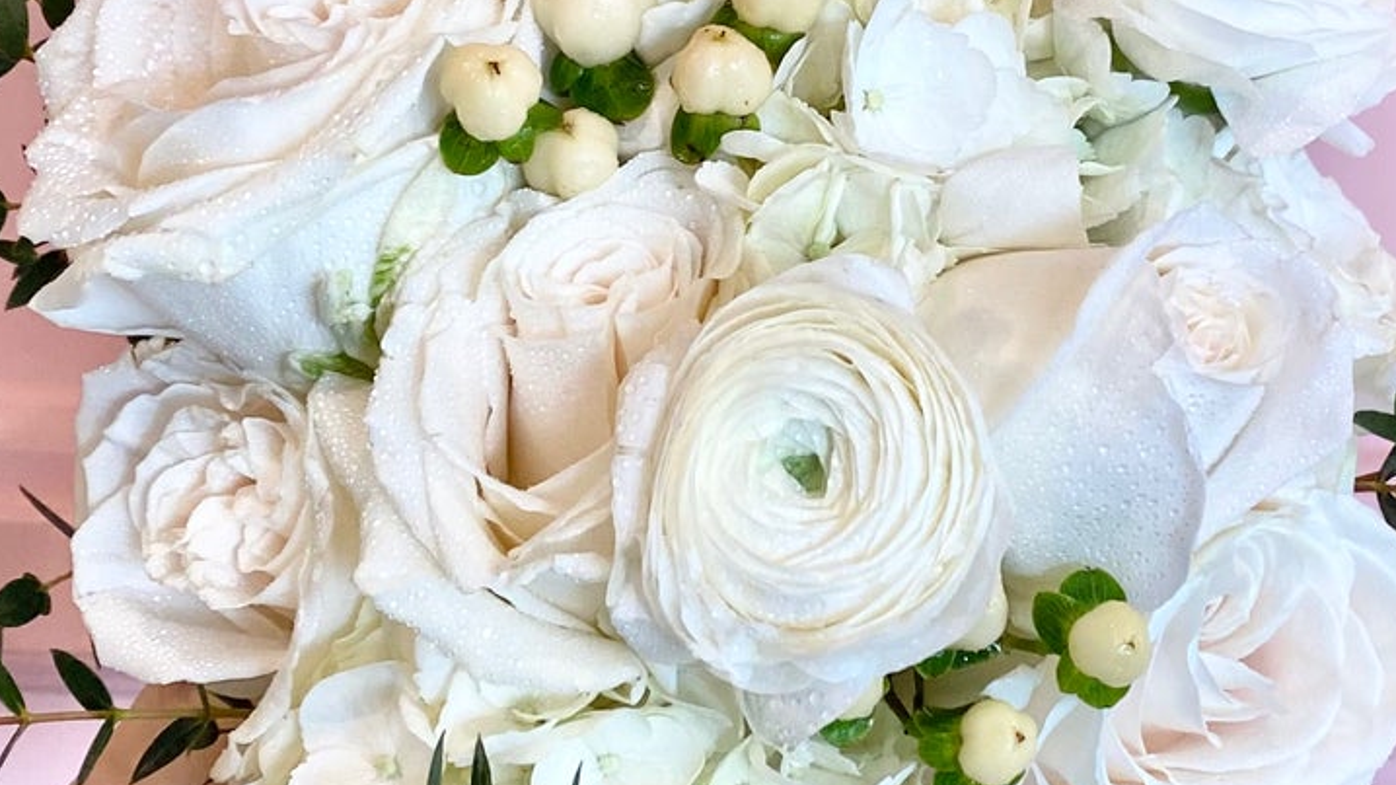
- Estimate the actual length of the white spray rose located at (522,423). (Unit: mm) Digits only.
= 85
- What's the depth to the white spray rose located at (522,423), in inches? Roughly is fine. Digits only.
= 20
